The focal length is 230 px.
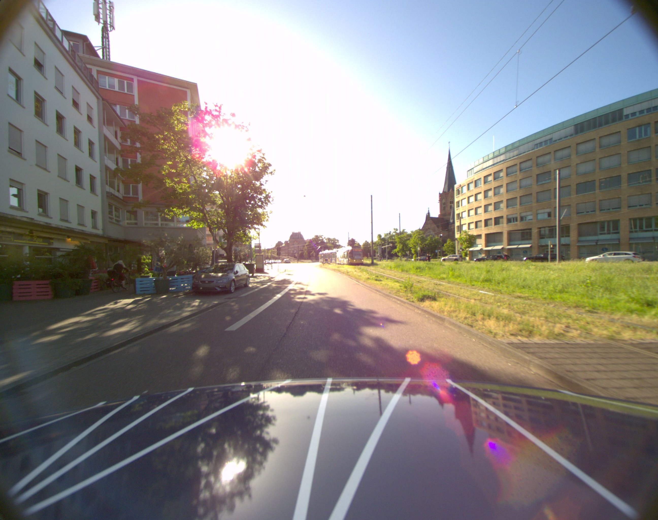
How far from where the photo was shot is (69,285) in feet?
33.7

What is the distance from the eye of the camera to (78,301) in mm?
10183

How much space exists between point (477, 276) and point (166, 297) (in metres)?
15.3

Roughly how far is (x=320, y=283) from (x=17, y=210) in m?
17.0

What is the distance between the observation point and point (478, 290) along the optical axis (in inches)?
394

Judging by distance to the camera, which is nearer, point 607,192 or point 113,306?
point 113,306

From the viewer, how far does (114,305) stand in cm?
902

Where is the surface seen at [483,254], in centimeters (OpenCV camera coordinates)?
(3814, -193, 5735)

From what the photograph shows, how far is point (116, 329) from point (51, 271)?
7.56 metres

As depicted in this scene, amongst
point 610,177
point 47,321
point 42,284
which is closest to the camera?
point 47,321

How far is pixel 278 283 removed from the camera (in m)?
16.5

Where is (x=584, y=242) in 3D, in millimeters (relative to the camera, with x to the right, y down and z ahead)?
(44198, -3420, 40262)

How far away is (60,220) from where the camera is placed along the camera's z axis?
15.6m

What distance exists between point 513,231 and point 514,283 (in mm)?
53012

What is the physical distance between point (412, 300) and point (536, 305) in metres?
3.58

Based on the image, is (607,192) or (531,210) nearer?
(607,192)

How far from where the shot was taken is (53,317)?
7.43 m

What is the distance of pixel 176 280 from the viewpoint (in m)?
11.9

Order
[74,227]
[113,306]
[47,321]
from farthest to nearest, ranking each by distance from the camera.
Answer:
[74,227]
[113,306]
[47,321]

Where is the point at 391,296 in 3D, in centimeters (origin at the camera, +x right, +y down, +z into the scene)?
(234, 129, 880)

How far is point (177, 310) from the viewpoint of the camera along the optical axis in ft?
25.4

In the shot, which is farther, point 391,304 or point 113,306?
point 113,306

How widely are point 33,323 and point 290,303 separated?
7467mm
